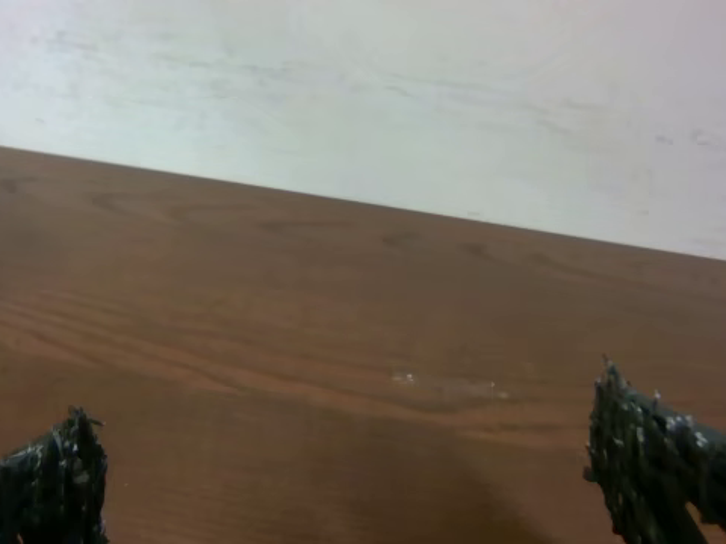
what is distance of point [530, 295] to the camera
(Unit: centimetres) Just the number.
48.8

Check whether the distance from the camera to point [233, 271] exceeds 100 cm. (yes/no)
No.

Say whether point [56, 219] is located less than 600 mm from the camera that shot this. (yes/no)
Yes.

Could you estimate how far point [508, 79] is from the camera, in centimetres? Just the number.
54.2

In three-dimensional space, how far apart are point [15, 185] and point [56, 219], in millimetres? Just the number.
108

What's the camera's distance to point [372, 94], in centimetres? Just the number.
55.7

